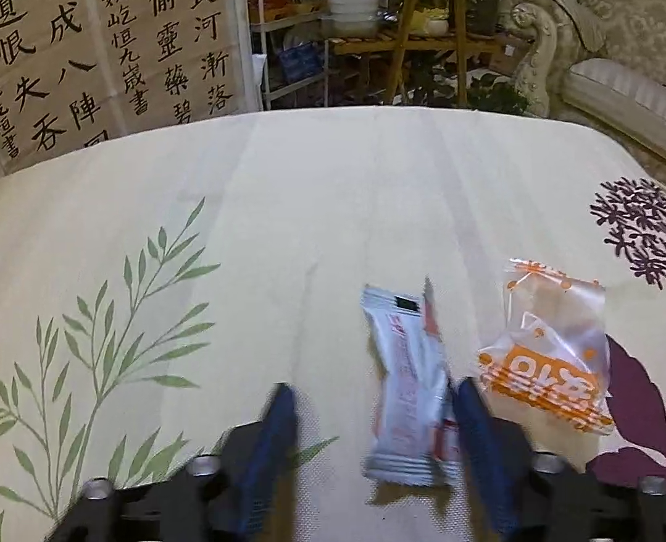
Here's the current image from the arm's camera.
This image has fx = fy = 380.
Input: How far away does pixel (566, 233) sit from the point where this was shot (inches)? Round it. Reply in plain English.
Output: Pixel (566, 233) sits 7 inches from the camera.
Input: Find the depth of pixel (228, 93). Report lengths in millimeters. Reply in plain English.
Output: Measured from the camera, pixel (228, 93) is 848 millimeters away.
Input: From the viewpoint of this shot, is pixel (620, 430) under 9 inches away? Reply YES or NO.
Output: YES
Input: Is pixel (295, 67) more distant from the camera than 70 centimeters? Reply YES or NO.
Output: YES
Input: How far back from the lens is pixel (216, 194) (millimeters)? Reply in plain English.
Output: From the lens, pixel (216, 194) is about 209 millimeters away.
